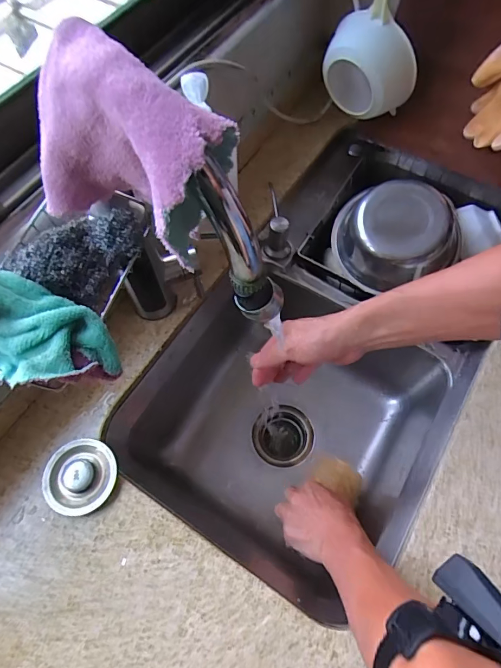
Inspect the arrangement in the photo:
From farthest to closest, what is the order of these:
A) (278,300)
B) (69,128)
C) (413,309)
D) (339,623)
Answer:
(339,623) > (413,309) > (278,300) > (69,128)

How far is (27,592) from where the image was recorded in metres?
0.437

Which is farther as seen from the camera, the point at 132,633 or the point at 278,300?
the point at 132,633

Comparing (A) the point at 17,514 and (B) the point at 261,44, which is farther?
(B) the point at 261,44

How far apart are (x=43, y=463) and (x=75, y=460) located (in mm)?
47

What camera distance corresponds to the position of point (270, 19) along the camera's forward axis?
615 mm

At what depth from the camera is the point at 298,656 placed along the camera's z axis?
1.341 feet

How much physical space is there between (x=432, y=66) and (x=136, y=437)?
74.2cm

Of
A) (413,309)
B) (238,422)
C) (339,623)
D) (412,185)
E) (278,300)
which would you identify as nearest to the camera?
(278,300)

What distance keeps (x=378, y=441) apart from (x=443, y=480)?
0.727 ft

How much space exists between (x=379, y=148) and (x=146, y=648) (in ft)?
2.659

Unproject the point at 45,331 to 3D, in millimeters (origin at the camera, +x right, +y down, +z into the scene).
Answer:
(-156, -2, 309)

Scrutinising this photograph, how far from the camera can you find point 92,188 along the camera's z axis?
28.6 centimetres

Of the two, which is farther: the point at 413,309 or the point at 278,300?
the point at 413,309

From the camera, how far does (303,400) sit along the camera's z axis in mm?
748

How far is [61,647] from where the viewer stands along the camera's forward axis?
0.415 meters

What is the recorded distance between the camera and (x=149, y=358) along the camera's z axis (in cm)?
55.3

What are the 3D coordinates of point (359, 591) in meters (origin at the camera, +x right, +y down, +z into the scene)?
(0.098, 0.231, 0.364)

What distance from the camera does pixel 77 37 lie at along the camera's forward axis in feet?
0.767

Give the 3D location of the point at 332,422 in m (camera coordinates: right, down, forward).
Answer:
(0.151, 0.162, 0.744)

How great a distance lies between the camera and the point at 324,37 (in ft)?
2.446

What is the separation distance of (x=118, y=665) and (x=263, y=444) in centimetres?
38.2

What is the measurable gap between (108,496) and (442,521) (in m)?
0.384
